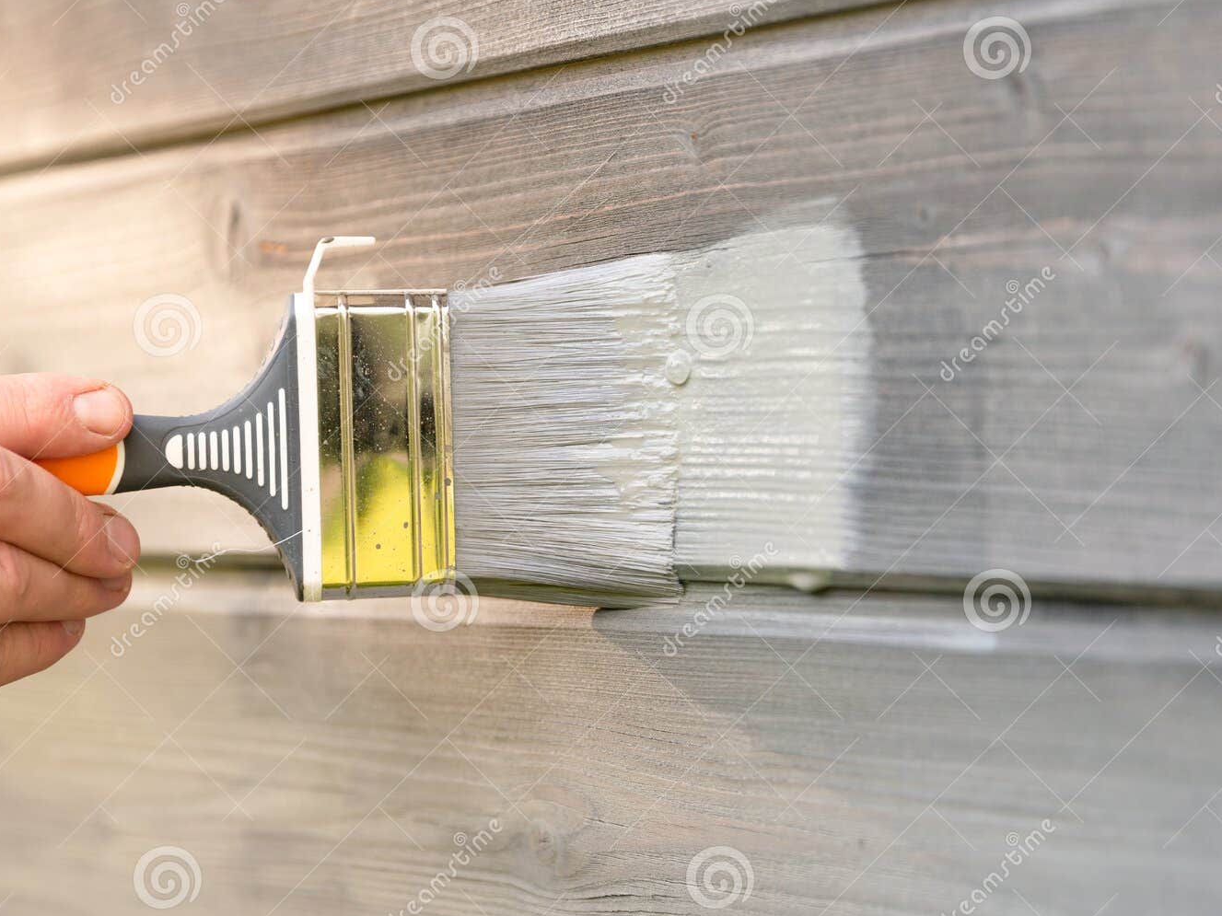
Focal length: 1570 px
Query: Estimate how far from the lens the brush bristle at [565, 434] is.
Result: 0.358m
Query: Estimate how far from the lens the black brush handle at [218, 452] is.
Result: 0.363m
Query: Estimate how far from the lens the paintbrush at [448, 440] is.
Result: 0.361m
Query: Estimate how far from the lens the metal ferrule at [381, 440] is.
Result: 0.357m
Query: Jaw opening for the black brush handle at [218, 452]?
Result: 0.057m
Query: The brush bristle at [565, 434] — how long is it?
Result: 0.075m
